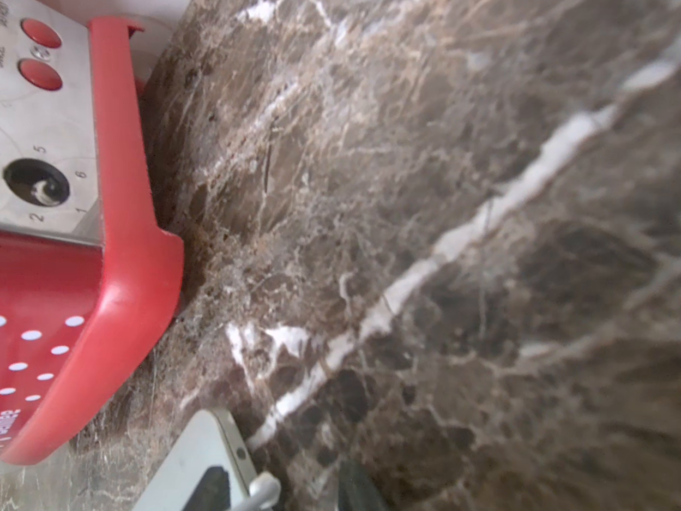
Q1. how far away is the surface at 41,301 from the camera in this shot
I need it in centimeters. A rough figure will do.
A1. 11 centimeters

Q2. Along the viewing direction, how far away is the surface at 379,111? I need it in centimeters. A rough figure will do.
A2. 11 centimeters

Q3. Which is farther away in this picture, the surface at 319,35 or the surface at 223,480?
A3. the surface at 319,35

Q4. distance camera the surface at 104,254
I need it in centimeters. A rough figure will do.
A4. 12 centimeters

